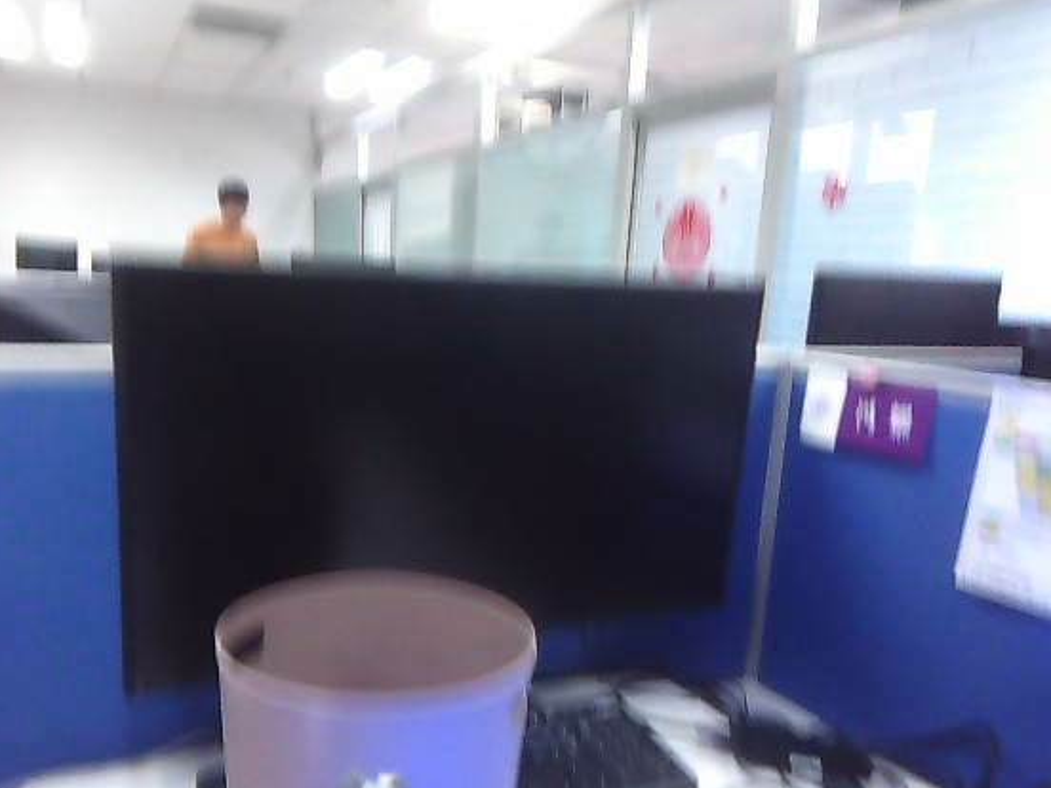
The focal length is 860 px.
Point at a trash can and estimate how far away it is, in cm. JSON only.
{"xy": [377, 724], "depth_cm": 45.9}
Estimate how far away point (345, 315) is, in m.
0.712
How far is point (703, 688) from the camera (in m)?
1.083
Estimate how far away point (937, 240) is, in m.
1.823
